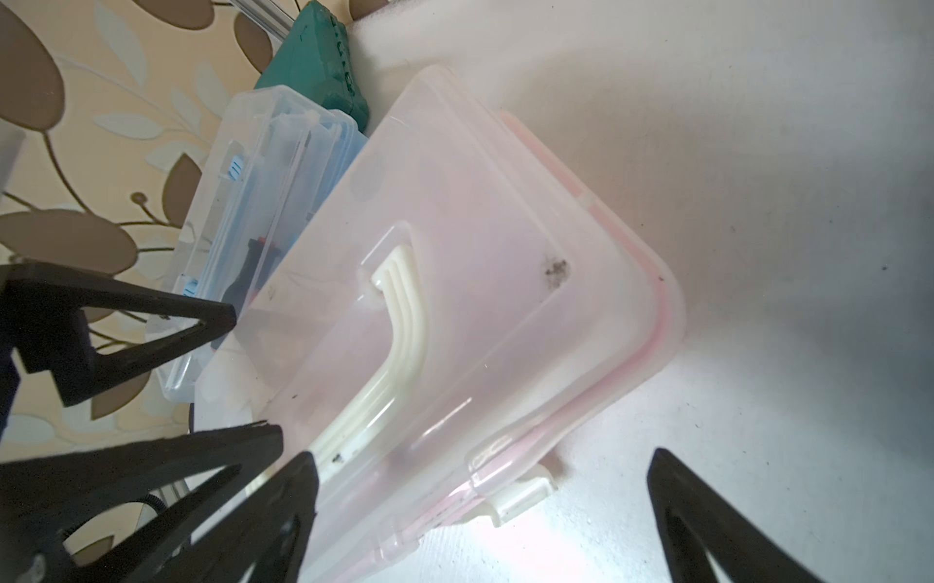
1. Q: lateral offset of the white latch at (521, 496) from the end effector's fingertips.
Right: 1.2 inches.
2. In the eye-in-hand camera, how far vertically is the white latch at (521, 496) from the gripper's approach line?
Down: 4.3 inches.
